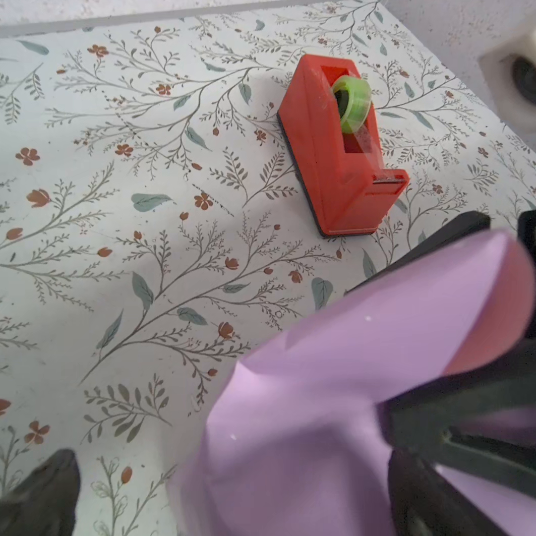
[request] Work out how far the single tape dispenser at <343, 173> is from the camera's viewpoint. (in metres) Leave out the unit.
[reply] 0.272
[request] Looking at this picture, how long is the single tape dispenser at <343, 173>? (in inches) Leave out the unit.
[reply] 6.5
